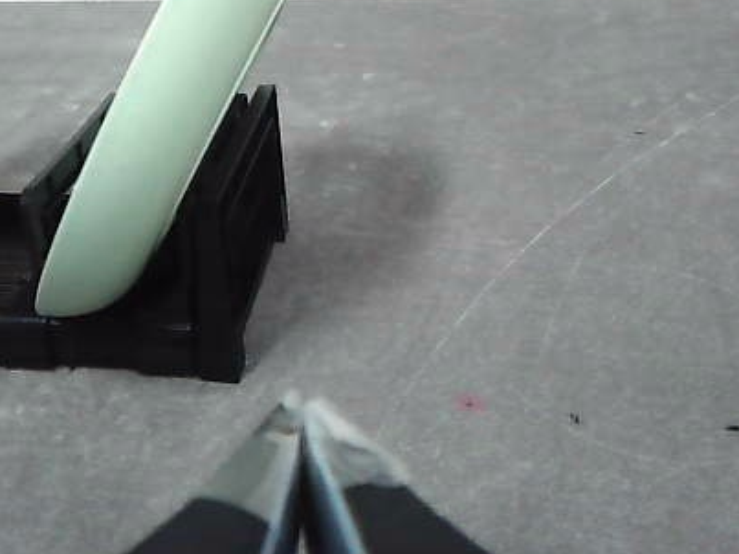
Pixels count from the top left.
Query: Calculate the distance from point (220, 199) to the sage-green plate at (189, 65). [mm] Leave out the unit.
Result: 60
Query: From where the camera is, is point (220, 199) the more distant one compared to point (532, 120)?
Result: No
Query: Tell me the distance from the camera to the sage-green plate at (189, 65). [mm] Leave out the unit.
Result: 234
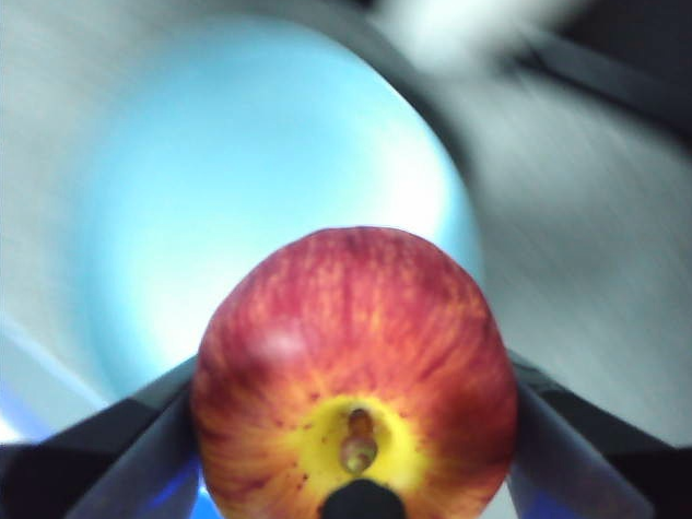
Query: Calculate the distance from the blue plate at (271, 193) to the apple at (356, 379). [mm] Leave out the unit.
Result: 182
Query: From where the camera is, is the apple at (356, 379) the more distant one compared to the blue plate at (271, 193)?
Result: No
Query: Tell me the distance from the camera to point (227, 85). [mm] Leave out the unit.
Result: 251
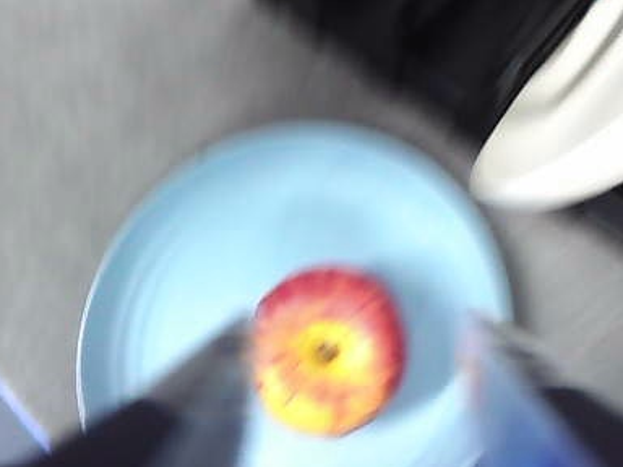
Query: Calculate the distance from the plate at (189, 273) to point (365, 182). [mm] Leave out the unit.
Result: 101
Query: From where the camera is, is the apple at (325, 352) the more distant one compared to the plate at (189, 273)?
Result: No
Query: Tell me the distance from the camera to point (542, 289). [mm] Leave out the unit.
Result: 344
